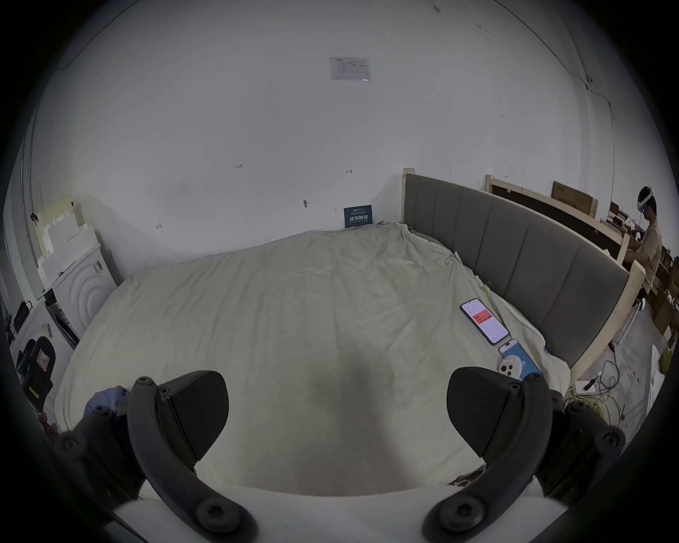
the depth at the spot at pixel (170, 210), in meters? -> 0.897 m
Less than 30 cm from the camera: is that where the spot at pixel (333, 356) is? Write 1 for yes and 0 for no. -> 0
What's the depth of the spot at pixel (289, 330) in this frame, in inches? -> 21.0 in
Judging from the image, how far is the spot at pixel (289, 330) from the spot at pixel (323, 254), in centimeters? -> 43.9 cm
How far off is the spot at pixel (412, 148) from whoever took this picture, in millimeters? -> 1031 mm
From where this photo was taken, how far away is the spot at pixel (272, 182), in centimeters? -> 99.1 cm
